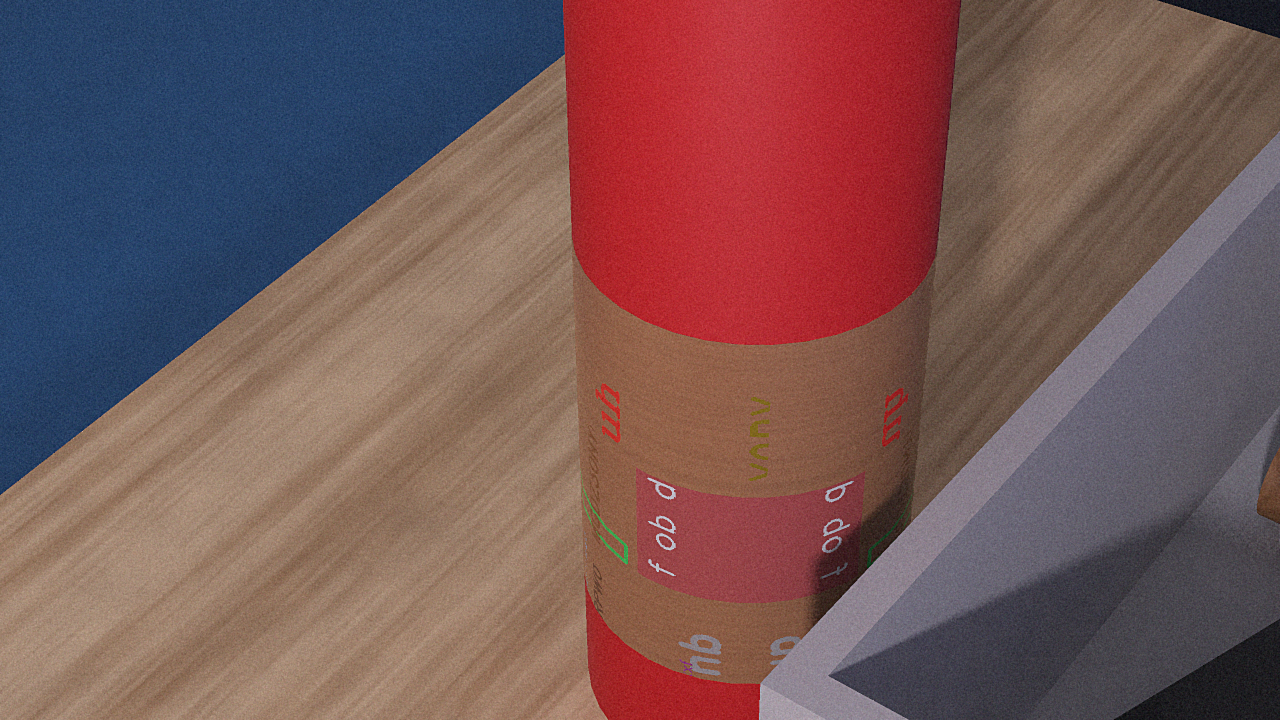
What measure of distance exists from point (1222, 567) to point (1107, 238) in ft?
0.54

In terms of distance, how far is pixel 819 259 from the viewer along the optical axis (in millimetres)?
483

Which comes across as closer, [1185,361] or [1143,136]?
[1185,361]

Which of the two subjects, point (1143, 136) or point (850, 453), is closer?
point (850, 453)

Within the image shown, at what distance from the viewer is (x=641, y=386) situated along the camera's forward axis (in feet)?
1.70

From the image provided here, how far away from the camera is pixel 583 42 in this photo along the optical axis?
1.550 feet

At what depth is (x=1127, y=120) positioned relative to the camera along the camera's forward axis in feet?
2.74

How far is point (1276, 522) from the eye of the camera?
660 mm

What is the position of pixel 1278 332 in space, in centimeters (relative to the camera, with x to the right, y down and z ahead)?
(19.4, -0.8, 66.7)

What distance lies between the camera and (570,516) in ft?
2.22

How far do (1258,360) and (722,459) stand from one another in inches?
8.61

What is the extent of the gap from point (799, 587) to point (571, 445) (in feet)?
0.54

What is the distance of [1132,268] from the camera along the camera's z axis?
0.77 metres

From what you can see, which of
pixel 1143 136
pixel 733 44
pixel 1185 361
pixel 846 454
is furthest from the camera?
pixel 1143 136

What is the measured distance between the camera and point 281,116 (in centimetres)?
202.0

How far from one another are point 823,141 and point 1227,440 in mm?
259

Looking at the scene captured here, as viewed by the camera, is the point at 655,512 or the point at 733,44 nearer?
the point at 733,44

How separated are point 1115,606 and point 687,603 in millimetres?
151

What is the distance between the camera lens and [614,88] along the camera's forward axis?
1.537ft

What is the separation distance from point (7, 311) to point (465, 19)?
0.57 metres

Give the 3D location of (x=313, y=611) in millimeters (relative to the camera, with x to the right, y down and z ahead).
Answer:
(-96, 74, 646)

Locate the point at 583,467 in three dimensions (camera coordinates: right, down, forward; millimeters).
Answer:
(-15, 28, 567)

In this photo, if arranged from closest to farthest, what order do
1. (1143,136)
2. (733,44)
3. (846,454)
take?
(733,44)
(846,454)
(1143,136)
